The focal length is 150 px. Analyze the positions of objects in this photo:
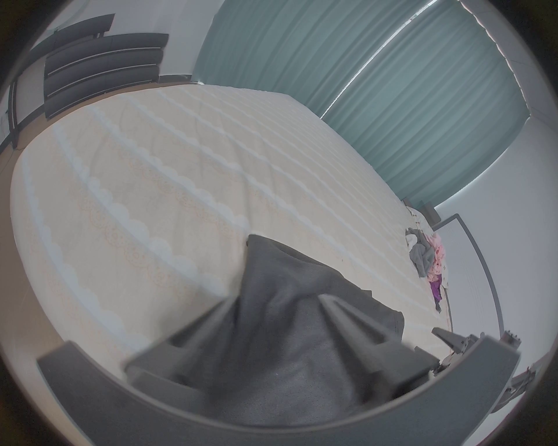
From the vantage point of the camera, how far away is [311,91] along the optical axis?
1106mm

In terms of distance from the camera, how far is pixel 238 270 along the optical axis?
148 mm

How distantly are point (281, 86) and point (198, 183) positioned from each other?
5.286 ft

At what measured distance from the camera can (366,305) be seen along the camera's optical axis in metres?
0.201

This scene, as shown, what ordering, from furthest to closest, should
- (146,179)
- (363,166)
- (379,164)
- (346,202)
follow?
(379,164), (363,166), (346,202), (146,179)

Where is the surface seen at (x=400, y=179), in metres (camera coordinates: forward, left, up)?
(1.355, -1.361, 0.484)

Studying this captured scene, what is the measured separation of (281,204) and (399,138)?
5.439 ft

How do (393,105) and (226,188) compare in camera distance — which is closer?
(226,188)

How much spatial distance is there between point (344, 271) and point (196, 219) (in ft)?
0.763

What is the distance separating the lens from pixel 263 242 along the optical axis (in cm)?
17.4

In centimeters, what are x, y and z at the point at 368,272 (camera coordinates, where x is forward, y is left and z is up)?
(27.3, -18.7, -10.2)

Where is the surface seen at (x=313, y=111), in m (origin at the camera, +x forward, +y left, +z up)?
(1.230, -0.337, 1.070)

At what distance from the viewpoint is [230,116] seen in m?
0.305

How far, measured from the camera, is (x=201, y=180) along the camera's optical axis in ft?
0.579

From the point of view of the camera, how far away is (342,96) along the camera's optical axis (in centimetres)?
105.0

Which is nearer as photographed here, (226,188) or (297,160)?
(226,188)

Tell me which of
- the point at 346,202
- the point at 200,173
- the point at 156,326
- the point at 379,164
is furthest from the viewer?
the point at 379,164

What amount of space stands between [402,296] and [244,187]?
475 mm

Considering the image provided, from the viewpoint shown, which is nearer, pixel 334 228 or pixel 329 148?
pixel 334 228

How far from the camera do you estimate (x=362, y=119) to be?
112.5cm

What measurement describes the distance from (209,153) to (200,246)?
0.152m

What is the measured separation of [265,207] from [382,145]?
5.357 ft

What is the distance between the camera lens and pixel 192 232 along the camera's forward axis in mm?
140
